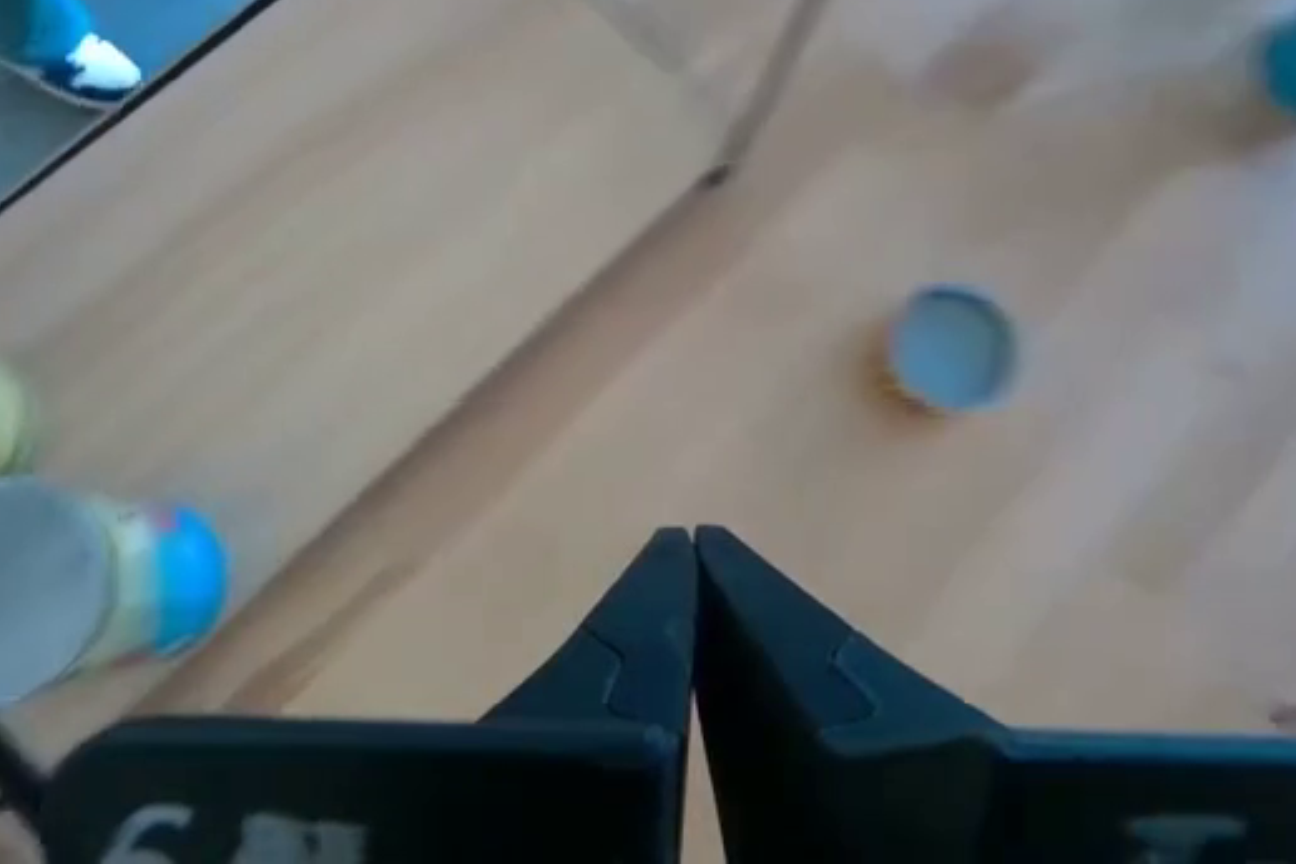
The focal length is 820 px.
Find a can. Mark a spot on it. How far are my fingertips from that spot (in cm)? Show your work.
Where the fingertips would meet: pixel (685, 561), depth ≈ 11.0 cm
Can: pixel (31, 583), depth ≈ 23.6 cm
Ahead = object depth − fingertip depth = 23.6 − 11.0 = 12.6 cm
Right of the fingertips ≈ -18.0 cm
Down from the fingertips ≈ 2.9 cm
Total distance = √(ahead² + right² + down²) = √(12.6² + (-18.0)² + 2.9²) = 22.2 cm
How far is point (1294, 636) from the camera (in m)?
0.416
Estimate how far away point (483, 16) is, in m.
0.385
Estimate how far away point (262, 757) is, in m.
0.035
